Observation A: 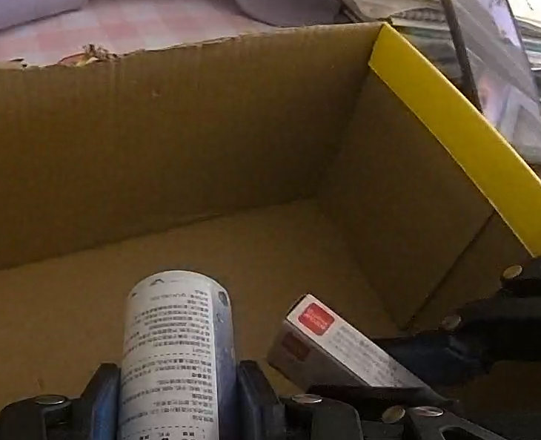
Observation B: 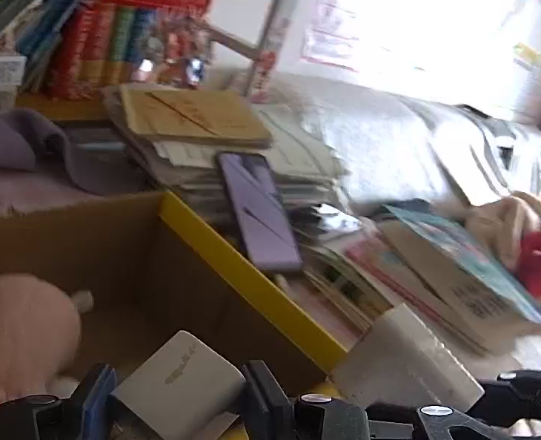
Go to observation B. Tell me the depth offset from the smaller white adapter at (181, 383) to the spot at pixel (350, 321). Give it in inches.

18.8 inches

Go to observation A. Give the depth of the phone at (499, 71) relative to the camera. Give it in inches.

16.1 inches

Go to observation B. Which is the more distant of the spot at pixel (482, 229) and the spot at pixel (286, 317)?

the spot at pixel (482, 229)

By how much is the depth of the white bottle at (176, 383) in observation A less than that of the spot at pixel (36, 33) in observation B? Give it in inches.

21.8 inches

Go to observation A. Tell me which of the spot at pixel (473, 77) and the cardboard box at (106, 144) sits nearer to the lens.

the cardboard box at (106, 144)

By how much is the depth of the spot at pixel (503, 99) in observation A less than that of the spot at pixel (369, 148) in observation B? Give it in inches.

37.4 inches

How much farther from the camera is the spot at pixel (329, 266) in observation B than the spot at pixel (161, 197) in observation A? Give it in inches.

14.8 inches

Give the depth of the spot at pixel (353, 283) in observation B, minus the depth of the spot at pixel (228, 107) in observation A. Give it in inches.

15.1 inches

